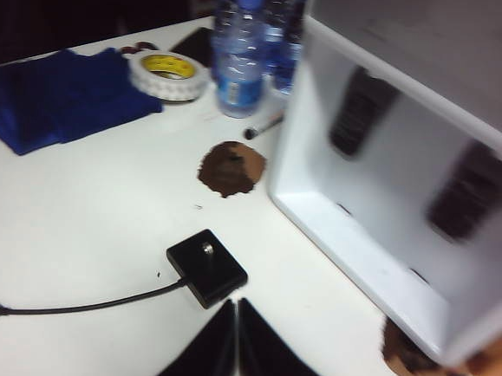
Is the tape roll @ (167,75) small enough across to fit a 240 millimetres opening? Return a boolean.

true

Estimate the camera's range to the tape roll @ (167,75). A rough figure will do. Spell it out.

six hundred thirteen millimetres

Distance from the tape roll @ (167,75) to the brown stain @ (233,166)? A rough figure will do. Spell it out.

two hundred twelve millimetres

